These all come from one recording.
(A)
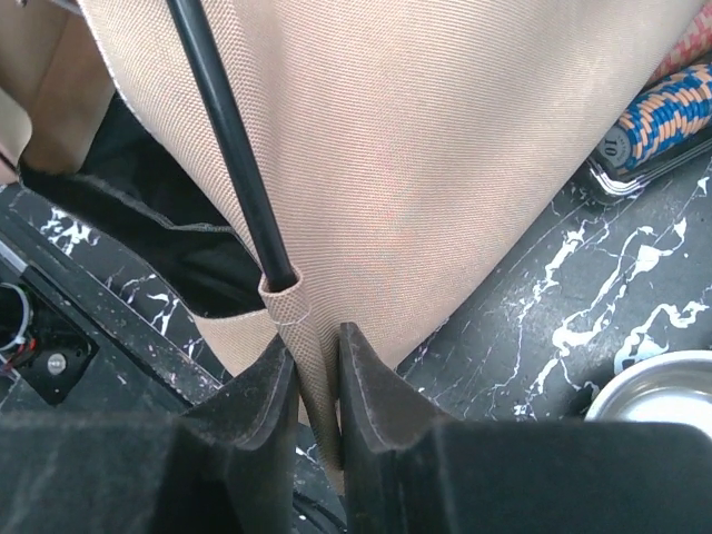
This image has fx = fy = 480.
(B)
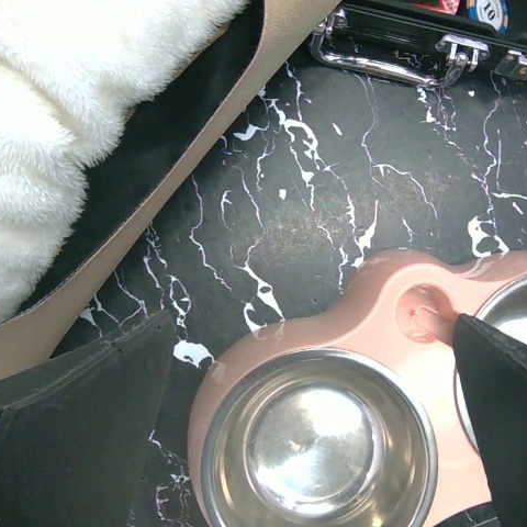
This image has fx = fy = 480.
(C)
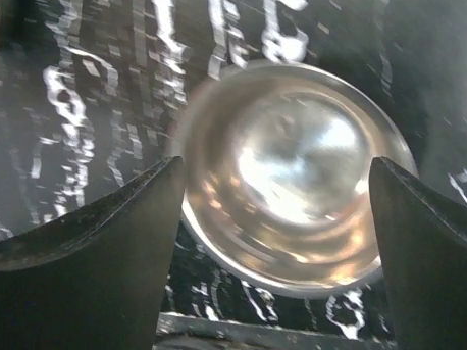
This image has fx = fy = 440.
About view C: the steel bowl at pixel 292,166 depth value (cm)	26
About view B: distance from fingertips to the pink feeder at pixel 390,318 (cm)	13
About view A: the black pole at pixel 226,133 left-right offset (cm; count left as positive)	+2
